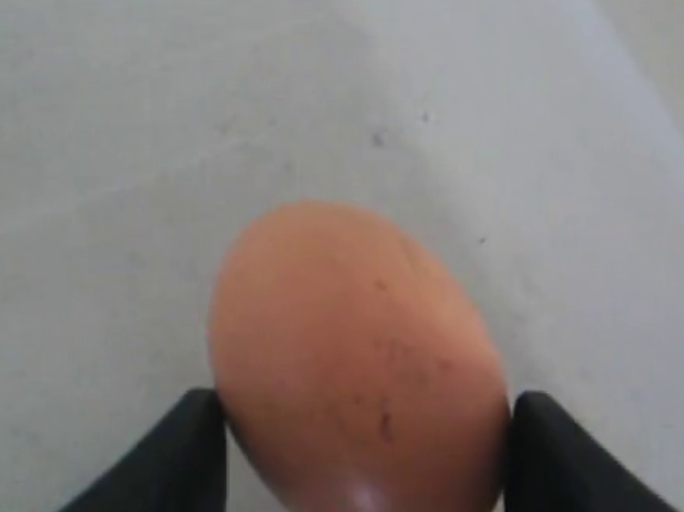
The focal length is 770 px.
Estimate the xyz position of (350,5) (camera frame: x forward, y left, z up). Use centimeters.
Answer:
(19.1, -0.2, 6.2)

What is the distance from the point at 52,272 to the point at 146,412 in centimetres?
3.6

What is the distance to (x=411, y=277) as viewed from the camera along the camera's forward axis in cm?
11.8

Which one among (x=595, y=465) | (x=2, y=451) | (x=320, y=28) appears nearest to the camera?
(x=595, y=465)

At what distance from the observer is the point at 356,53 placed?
0.19 metres

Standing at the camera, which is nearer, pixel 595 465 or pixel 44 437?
pixel 595 465

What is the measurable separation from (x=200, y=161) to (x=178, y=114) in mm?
13

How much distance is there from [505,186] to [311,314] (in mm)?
82

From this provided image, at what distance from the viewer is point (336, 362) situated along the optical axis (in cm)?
10.8

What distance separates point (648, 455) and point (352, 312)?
87mm

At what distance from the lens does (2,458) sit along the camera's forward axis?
0.498 feet

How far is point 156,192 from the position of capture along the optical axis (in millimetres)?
171

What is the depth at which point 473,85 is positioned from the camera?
0.19 metres

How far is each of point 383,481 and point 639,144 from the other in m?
0.12

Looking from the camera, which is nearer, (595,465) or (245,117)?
(595,465)

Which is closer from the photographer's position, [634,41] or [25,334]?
[25,334]

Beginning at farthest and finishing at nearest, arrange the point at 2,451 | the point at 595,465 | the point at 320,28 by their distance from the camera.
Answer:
the point at 320,28 > the point at 2,451 > the point at 595,465

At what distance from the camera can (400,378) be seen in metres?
0.11

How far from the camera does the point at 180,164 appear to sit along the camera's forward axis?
6.84 inches

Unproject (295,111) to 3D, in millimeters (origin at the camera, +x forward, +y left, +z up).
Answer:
(180, 11, 34)

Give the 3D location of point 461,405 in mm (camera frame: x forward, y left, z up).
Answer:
(109, -17, -21)

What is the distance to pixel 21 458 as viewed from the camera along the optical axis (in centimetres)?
15.2
